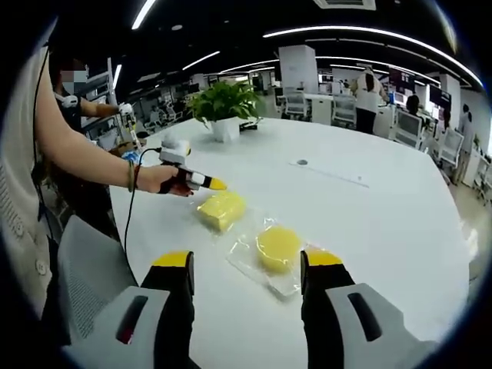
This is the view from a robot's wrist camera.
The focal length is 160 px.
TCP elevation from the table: 6.1 inches
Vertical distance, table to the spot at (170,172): 5.0 inches
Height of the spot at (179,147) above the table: 6.5 inches
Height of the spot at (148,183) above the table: 4.9 inches
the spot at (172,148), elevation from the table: 6.6 inches
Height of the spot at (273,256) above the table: 1.4 inches
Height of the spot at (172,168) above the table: 5.2 inches
